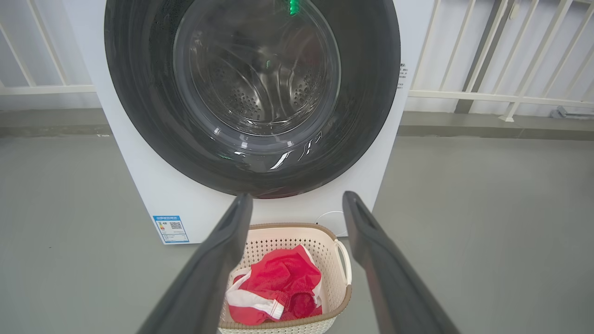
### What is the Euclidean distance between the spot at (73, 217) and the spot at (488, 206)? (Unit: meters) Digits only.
1.525

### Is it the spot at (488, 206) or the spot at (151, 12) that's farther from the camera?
spot at (488, 206)

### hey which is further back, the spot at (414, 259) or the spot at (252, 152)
spot at (414, 259)

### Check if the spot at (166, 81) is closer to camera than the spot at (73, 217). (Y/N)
Y

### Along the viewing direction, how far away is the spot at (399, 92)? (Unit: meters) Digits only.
0.451

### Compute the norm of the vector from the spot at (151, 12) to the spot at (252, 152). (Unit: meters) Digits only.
0.292

